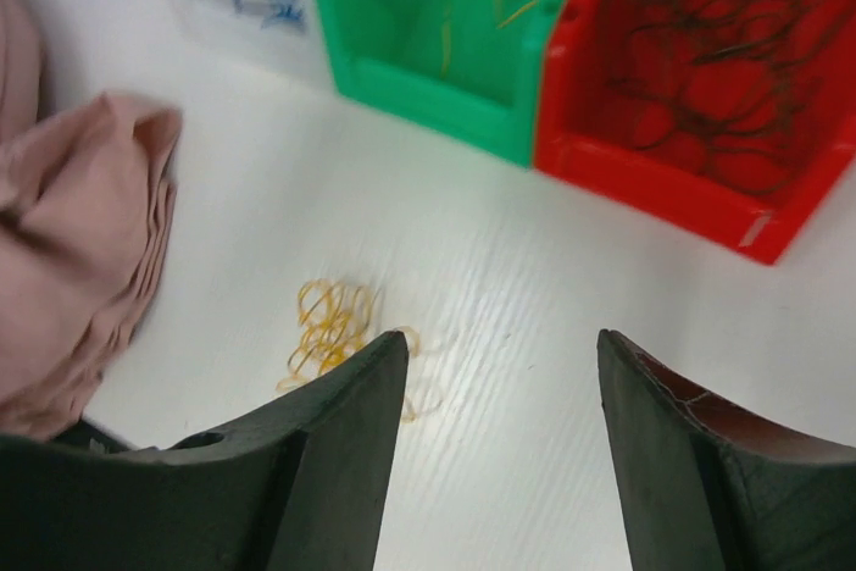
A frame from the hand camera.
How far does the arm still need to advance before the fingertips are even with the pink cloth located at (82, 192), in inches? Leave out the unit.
7.7

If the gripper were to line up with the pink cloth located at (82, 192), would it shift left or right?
left

